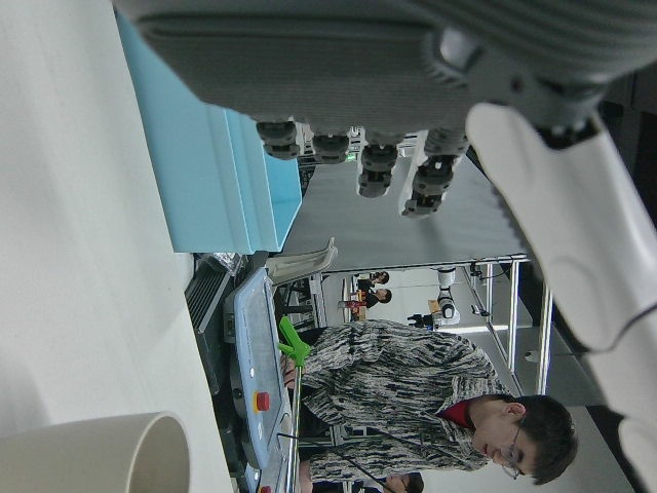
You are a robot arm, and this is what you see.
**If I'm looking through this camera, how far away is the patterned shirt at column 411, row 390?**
156.9 cm.

